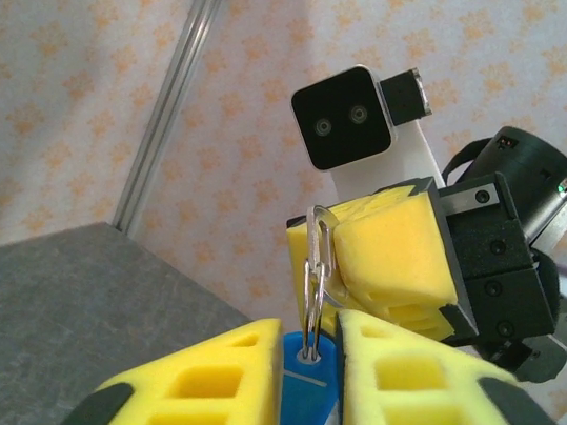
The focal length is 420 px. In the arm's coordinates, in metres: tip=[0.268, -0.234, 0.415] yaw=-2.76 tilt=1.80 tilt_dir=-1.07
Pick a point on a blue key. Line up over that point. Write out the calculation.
Blue key: at (306, 385)
Spot straight below the gripper: (313, 335)
Error right in the image ≈ 0.003 m
Error up in the image ≈ -0.004 m
Image right, in the arm's axes = (cos(yaw), sin(yaw)) = (cos(-2.76), sin(-2.76)) = (-0.928, -0.372)
Image up, in the arm's axes = (-sin(yaw), cos(yaw)) = (0.372, -0.928)
Move = error right × image right + error up × image up = 0.003 × (-0.928, -0.372) + (-0.004) × (0.372, -0.928) = (-0.004, 0.003) m
New position = tip + move = (0.268, -0.234) + (-0.004, 0.003) = (0.264, -0.231) m
Distance to move = √((-0.004)² + 0.003²) = 0.005 m
Lined up before moving (within 0.02 m)? 0.005 < 0.02, so yes
